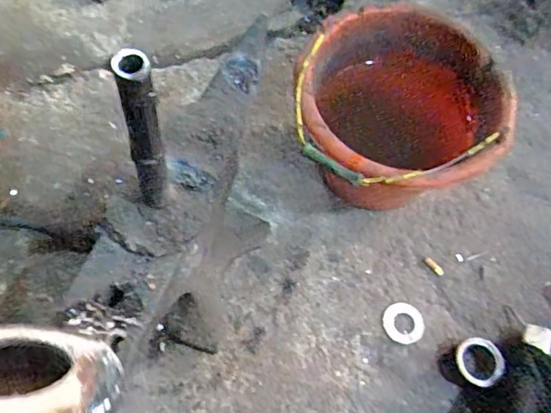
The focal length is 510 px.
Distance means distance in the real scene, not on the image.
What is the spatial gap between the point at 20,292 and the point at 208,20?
1.892 ft

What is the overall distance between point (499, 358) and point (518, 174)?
345 mm

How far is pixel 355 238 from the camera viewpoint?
2.524 feet

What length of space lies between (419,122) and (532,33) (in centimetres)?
45.5

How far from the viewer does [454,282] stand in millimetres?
759

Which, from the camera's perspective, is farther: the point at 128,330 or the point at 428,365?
the point at 428,365

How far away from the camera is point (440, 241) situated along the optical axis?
779 millimetres

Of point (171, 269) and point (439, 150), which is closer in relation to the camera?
point (171, 269)

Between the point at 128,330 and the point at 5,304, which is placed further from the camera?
the point at 5,304

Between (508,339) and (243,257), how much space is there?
0.375 metres

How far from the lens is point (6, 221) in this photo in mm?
727

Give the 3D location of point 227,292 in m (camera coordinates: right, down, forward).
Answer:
(-0.066, 0.119, 0.706)

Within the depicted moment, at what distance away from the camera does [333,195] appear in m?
0.793

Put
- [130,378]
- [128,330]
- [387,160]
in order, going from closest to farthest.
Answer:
[128,330] < [130,378] < [387,160]

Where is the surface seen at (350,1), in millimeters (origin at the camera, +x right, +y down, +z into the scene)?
(151, -415, 1021)

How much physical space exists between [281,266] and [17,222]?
38.8 centimetres

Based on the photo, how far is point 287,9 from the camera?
0.990 metres

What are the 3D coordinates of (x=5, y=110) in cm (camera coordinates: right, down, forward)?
(-43.8, -15.5, 80.9)

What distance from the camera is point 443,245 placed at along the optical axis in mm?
777

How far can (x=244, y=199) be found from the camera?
30.12 inches

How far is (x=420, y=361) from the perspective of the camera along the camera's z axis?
692 mm

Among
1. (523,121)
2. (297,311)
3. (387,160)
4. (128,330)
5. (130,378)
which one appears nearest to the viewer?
(128,330)

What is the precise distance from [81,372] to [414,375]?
619 mm
